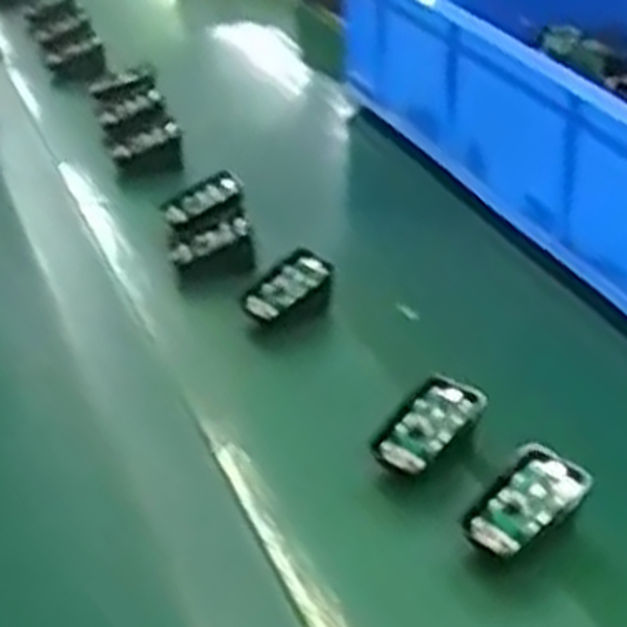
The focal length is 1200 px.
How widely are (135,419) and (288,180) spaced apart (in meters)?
0.355

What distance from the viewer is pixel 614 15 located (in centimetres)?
128.8

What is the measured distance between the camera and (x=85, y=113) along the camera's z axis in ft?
4.142

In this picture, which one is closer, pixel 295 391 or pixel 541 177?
pixel 295 391

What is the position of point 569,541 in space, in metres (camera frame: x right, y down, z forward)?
(0.143, 0.128, 0.680)

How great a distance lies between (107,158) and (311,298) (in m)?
0.352

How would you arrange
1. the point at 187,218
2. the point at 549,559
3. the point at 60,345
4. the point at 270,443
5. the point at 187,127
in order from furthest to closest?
the point at 187,127 > the point at 187,218 > the point at 60,345 > the point at 270,443 > the point at 549,559

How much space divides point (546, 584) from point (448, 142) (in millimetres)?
498

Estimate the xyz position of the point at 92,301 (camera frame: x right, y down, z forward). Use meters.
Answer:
(-0.176, -0.009, 0.943)

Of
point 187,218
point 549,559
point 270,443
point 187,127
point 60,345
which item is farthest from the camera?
point 187,127

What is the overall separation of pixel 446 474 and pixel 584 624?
0.115 meters

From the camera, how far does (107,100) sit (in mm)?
1266

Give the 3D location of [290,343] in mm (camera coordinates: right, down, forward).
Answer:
(-17, 22, 872)

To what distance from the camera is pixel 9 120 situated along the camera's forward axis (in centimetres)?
132.4

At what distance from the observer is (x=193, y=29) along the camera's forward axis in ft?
6.211

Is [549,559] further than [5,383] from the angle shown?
No

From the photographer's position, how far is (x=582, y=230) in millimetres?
891

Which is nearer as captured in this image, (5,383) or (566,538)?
(566,538)

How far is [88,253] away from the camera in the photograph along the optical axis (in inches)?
38.92

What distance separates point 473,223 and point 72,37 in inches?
27.59

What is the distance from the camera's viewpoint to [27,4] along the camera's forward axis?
1621mm

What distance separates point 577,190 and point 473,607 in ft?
1.130

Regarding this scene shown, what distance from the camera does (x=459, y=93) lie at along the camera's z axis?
105.0cm
